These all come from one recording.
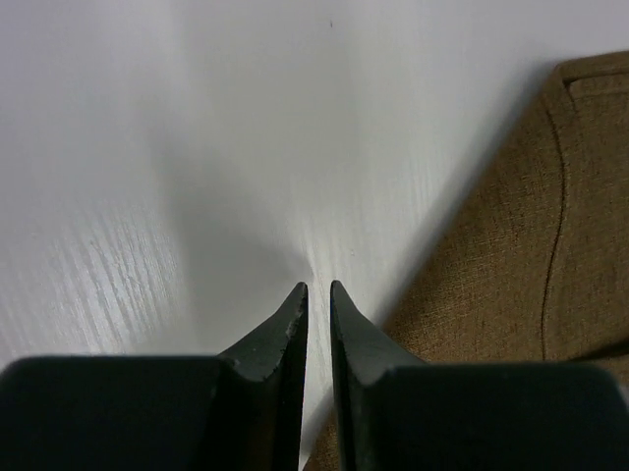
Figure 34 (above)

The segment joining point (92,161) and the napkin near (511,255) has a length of 19.0 centimetres.
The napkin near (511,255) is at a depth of 19.4 centimetres.
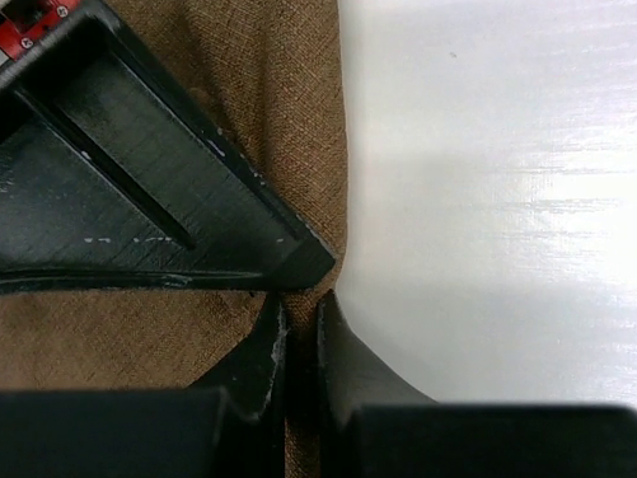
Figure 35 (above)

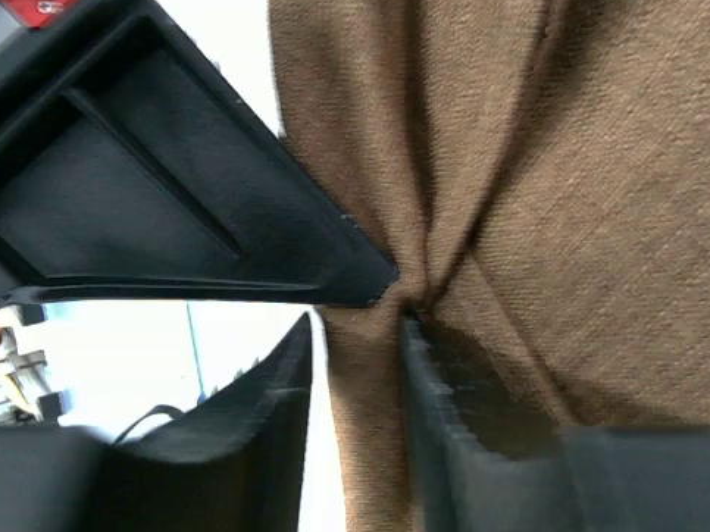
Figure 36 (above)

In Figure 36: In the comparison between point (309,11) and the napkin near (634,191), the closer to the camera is the napkin near (634,191).
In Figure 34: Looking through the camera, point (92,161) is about 13.1 centimetres away.
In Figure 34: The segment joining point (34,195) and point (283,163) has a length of 8.6 centimetres.
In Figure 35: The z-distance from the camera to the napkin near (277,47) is 14.9 centimetres.
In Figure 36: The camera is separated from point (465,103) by 12.4 centimetres.
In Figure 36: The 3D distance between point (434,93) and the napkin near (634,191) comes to 5.1 centimetres.
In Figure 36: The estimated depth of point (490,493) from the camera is 6.0 centimetres.
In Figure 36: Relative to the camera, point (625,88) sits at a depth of 9.9 centimetres.
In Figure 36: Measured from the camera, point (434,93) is 13.0 centimetres away.
